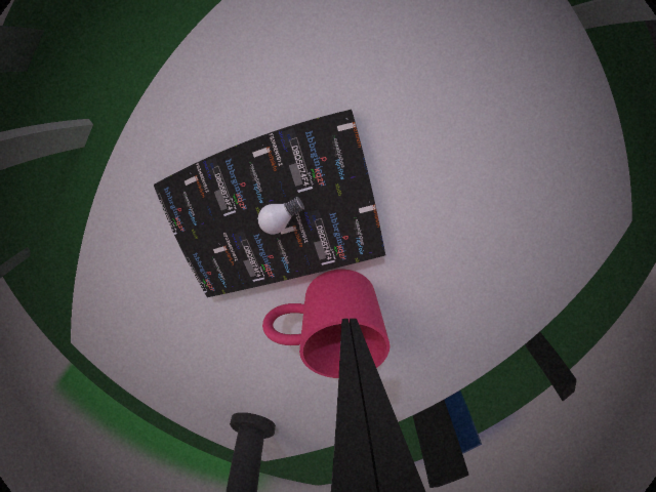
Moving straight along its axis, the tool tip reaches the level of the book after 12.6 cm.
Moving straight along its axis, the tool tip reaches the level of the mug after 7.8 cm.
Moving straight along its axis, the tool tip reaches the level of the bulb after 10.5 cm.
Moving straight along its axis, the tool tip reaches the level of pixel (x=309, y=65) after 13.4 cm.
